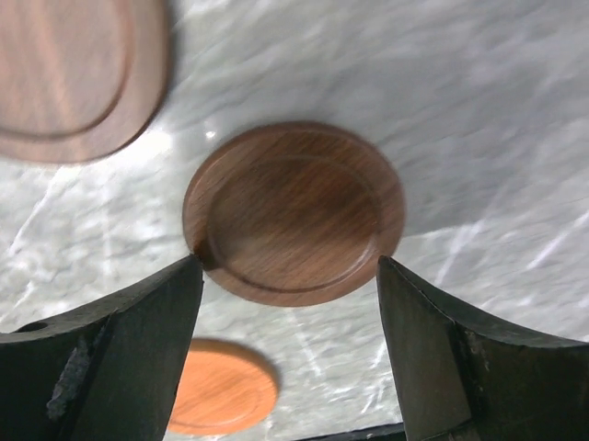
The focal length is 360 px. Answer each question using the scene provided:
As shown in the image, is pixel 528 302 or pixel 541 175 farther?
pixel 528 302

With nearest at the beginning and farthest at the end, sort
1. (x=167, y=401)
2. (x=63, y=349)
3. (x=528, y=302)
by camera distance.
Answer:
1. (x=63, y=349)
2. (x=167, y=401)
3. (x=528, y=302)

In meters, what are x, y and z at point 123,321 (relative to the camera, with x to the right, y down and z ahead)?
(-0.042, 0.024, 0.085)

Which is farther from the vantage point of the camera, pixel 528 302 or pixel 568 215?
pixel 528 302

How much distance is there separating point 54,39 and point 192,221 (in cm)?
7.2

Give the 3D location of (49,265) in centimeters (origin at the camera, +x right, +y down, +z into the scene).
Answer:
(-11.0, 2.0, 15.7)

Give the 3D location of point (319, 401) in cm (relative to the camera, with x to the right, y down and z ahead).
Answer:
(1.2, 12.2, 23.9)

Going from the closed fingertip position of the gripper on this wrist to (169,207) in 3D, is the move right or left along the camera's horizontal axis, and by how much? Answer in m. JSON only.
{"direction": "left", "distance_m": 0.047}

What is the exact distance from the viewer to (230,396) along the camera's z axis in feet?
0.703

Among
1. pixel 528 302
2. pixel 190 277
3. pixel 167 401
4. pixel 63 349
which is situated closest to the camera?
pixel 63 349

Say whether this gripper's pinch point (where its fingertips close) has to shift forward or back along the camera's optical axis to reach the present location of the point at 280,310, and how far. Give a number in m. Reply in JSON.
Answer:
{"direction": "forward", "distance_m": 0.035}

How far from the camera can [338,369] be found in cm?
21.9

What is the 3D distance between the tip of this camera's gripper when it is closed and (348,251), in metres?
0.027

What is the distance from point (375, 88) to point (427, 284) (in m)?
0.067

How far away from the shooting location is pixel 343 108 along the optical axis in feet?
0.415

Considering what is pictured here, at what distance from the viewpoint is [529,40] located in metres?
0.118

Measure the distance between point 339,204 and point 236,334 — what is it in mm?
97

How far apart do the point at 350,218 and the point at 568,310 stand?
0.497ft

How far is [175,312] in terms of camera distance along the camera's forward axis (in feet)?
0.388

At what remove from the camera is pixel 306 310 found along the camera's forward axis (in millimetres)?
186

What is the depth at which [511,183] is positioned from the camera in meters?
0.150

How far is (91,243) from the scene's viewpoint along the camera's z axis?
0.496 feet

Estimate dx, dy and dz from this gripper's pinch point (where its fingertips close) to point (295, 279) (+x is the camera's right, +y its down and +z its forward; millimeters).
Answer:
(3, 9, 14)

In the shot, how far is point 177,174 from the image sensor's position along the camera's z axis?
0.136 m

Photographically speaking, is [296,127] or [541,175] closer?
[296,127]

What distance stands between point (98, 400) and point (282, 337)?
12.9cm

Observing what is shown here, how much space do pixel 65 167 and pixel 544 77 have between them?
17.4cm
